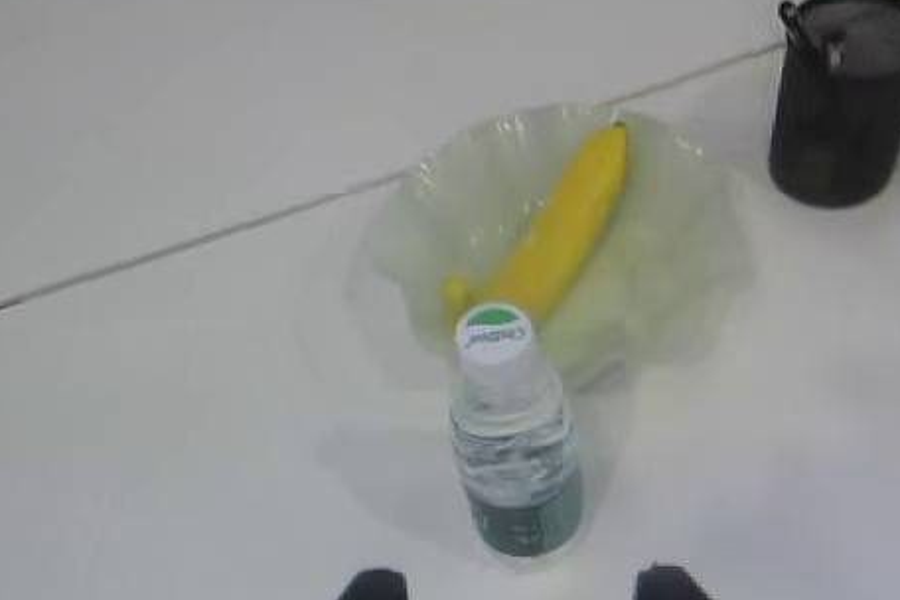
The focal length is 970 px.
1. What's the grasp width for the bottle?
5.3 cm
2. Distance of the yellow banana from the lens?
57.9 cm
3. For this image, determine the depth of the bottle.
40.9 cm
